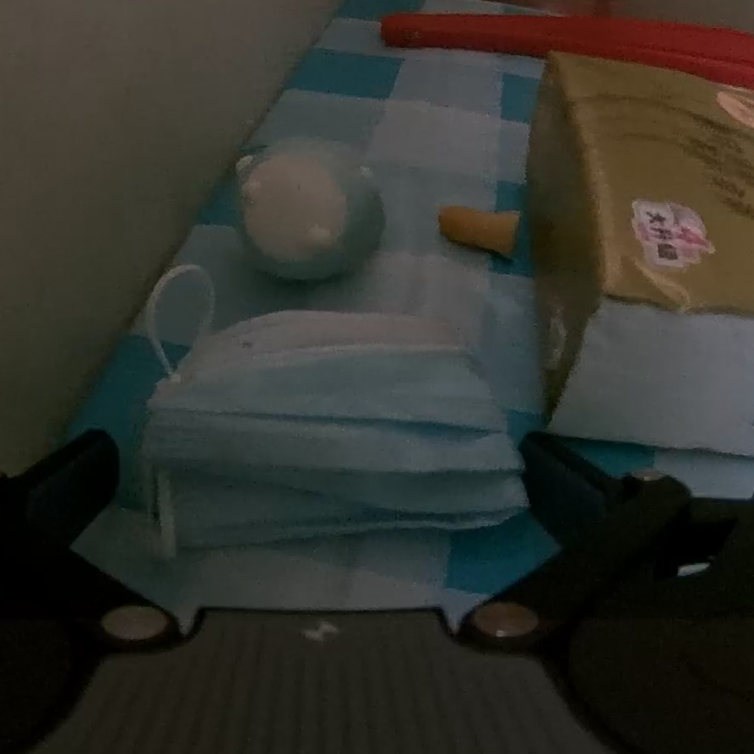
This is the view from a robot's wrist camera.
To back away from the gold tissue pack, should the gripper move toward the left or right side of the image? Left.
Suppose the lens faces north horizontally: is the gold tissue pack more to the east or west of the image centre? East.
